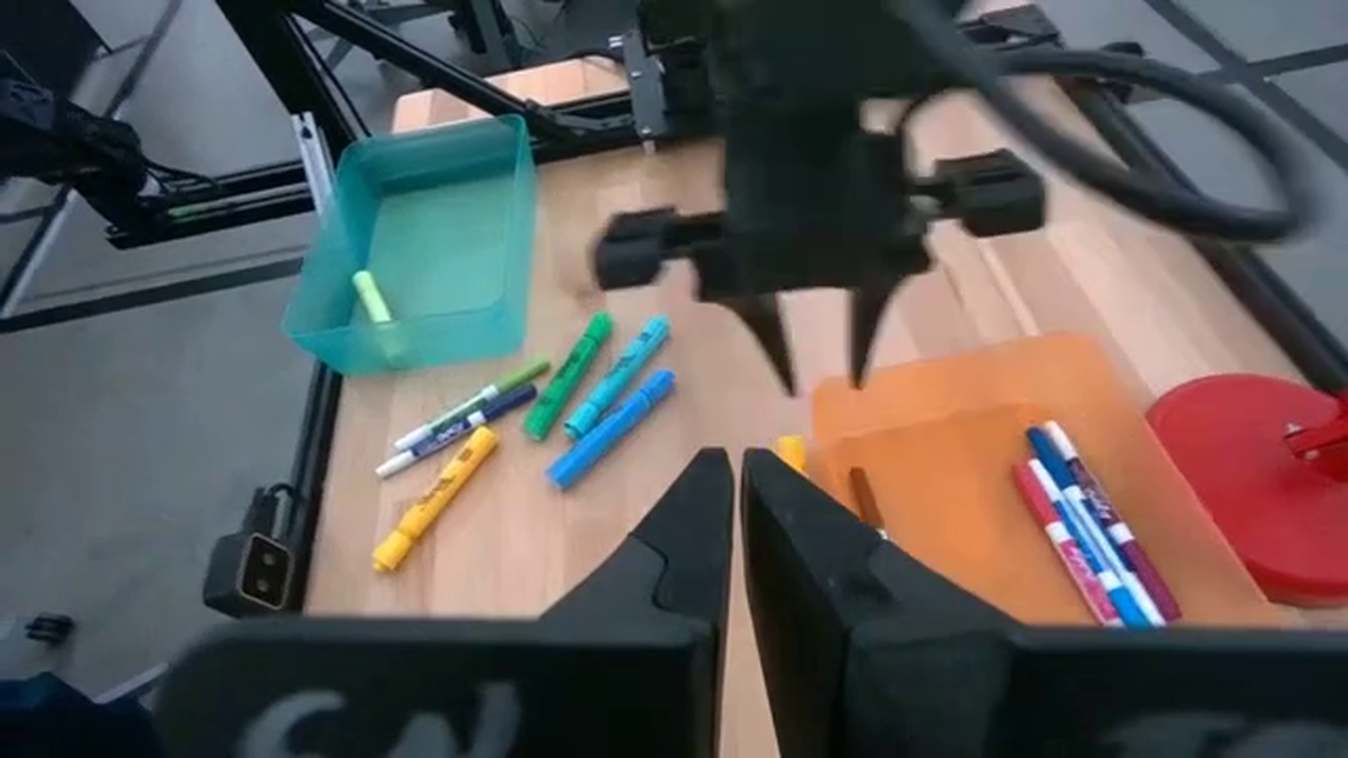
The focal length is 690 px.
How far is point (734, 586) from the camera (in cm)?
44.2
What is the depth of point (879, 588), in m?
0.064
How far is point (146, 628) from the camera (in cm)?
140.1
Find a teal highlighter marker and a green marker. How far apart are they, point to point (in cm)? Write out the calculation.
Teal highlighter marker: at (653, 335), depth ≈ 55.2 cm
Green marker: at (550, 403), depth ≈ 52.8 cm
Offset in the image plane ≈ 9.5 cm
Depth offset = 55.2 - 52.8 = 2.4 cm
Straight-line distance = √(offset in the image plane² + depth offset²) = √(9.5² + 2.4²) = 9.8 cm
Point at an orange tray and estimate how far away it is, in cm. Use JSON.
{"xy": [929, 428], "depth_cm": 48.7}
